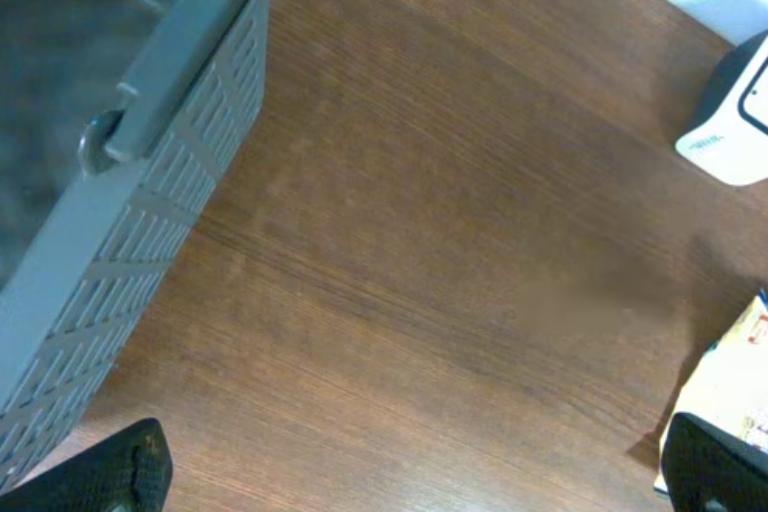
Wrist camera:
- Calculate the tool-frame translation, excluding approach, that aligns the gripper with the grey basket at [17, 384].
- 0.118 m left; 0.024 m down
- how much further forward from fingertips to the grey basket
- 0.046 m
